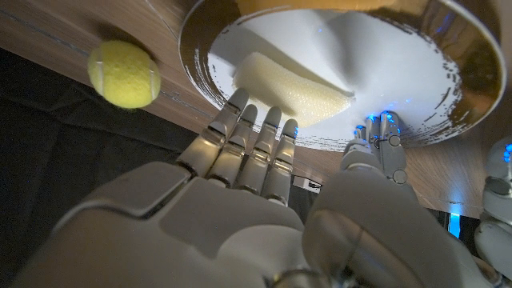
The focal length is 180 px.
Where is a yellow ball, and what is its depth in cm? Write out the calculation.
Position in the image: (122, 67)
Endpoints: (103, 95), (145, 53)
Span in pixels = √((145 − 103)² + (95 − 53)²) = 59 px
Physical span ≈ 5.9 cm
Depth = focal length × physical span / span in pixels = 180 × 5.9 / 59 = 18.0 cm
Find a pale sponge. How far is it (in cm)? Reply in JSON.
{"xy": [310, 102], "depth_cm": 14.7}
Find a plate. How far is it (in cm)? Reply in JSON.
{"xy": [411, 56], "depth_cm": 10.3}
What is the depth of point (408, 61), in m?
0.107
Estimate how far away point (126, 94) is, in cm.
18.4
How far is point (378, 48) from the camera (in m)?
0.105
